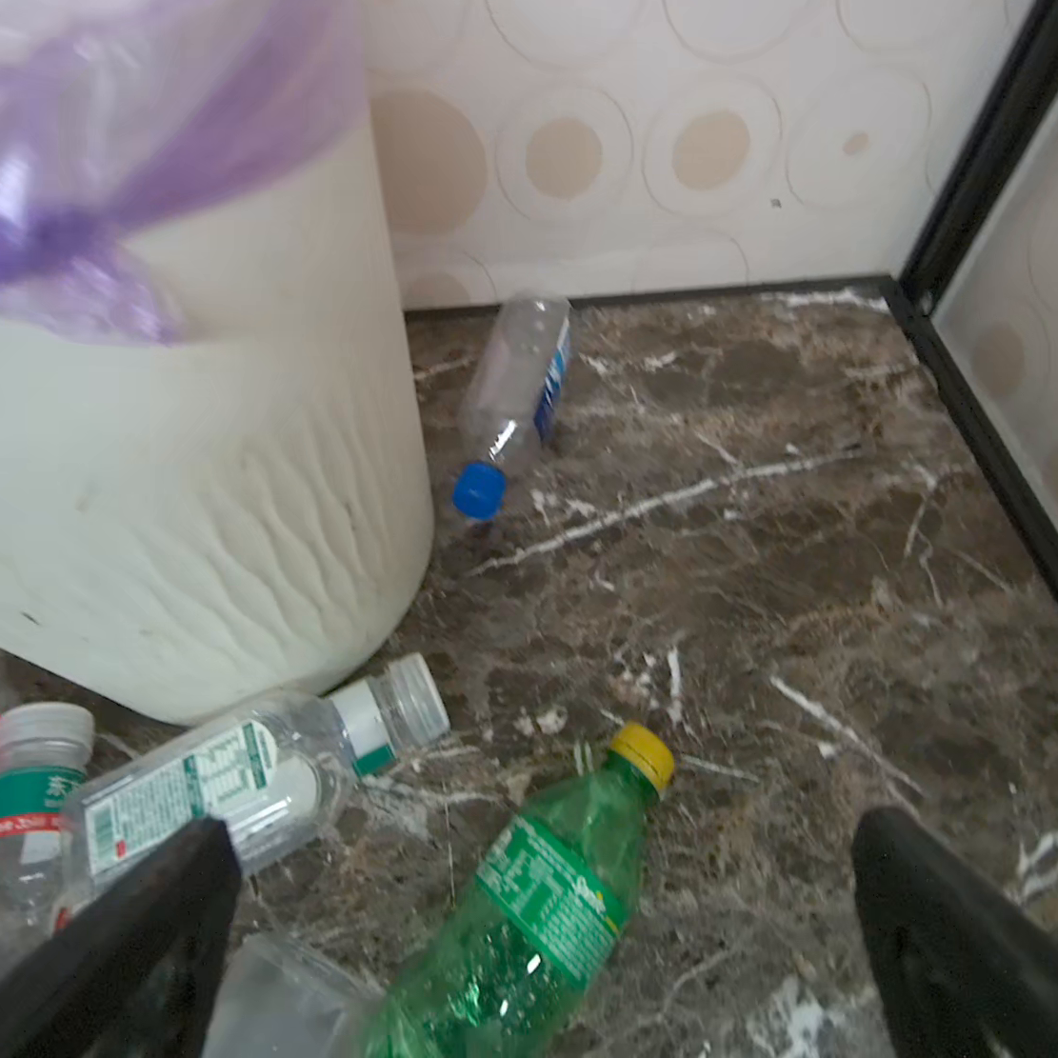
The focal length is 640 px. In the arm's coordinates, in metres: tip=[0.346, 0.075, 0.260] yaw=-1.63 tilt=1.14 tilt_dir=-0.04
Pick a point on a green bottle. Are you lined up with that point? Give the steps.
Green bottle: pixel (523, 904)
Spot straight below the gripper: (561, 953)
Gap right in the picture ≈ -0.014 m
Gap up in the picture ≈ 0.014 m
Picture right, in the arm's axes = (cos(yaw), sin(yaw)) = (cos(-1.63), sin(-1.63)) = (-0.059, -0.998)
Picture up, in the arm's axes = (-sin(yaw), cos(yaw)) = (0.998, -0.059)
Move = gap right * picture right + gap up * picture up = -0.014 * (-0.059, -0.998) + 0.014 * (0.998, -0.059) = (0.015, 0.013) m
New position = tip + move = (0.346, 0.075) + (0.015, 0.013) = (0.361, 0.088) m
Distance to move = sqrt(0.015^2 + 0.013^2) = 0.01985 m
Lined up (within 0.02 m)? 0.01985 < 0.02, so yes
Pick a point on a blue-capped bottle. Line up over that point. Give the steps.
Blue-capped bottle: pixel (518, 389)
Spot straight below the gripper: (561, 953)
Gap right in the picture ≈ -0.018 m
Gap up in the picture ≈ 0.276 m
Picture right, in the arm's axes = (cos(yaw), sin(yaw)) = (cos(-1.63), sin(-1.63)) = (-0.059, -0.998)
Picture up, in the arm's axes = (-sin(yaw), cos(yaw)) = (0.998, -0.059)
Move = gap right * picture right + gap up * picture up = -0.018 * (-0.059, -0.998) + 0.276 * (0.998, -0.059) = (0.277, 0.002) m
New position = tip + move = (0.346, 0.075) + (0.277, 0.002) = (0.623, 0.077) m
Distance to move = sqrt(0.277^2 + 0.002^2) = 0.277 m
Lined up before moving (within 0.02 m)? 0.277 >= 0.02, so no
